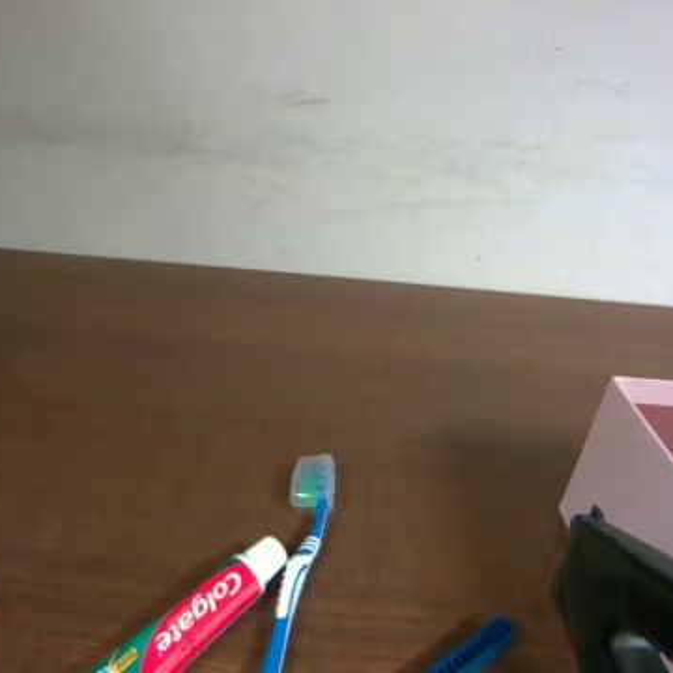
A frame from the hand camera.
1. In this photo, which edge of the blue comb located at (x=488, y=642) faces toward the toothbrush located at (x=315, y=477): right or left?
Left
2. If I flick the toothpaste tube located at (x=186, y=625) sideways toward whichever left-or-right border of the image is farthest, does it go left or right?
Right
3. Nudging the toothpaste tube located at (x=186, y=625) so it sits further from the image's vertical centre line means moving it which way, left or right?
Left
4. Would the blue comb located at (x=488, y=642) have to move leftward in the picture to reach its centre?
Yes
